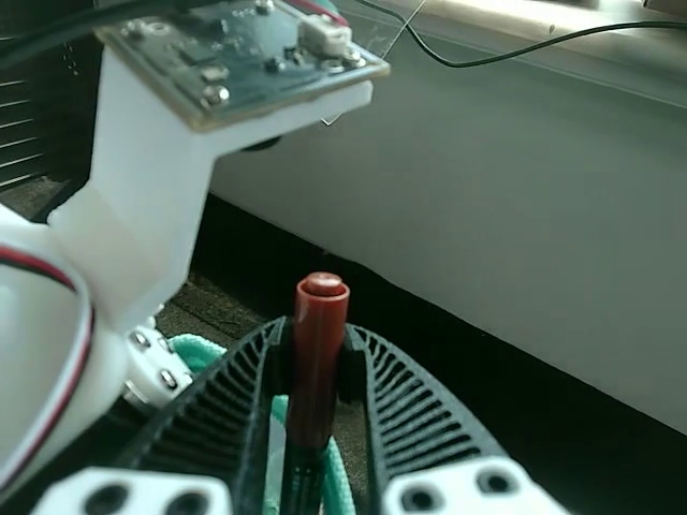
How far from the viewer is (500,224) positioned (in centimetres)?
37.7

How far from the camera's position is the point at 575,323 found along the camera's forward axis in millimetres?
386

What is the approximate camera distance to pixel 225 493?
0.07 m

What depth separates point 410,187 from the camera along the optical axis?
1.318 feet

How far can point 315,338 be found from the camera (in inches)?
4.66

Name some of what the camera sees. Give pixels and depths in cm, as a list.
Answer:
- red marker (319,343): 11.9 cm

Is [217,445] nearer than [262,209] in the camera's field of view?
Yes

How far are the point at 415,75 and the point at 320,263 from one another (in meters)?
0.21

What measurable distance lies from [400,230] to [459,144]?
9.5 cm

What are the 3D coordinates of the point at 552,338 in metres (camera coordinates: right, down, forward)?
(0.163, 0.067, 0.403)

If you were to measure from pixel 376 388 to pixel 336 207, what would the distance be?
0.35 meters

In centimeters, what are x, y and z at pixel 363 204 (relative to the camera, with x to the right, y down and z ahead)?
(0.7, -4.8, 43.3)

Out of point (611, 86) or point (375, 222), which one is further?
point (375, 222)

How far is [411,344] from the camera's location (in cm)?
41.6

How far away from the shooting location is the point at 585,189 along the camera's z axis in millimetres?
334

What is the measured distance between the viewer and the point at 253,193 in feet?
1.65

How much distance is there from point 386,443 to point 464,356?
33.5cm

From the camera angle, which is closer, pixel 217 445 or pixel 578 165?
pixel 217 445
